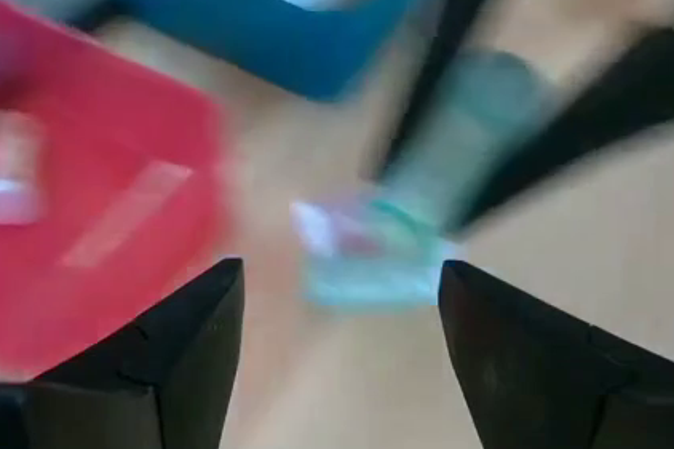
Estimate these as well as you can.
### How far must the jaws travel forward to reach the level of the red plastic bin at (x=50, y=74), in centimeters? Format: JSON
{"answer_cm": 20.1}

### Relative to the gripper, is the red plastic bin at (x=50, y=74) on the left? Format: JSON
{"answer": true}

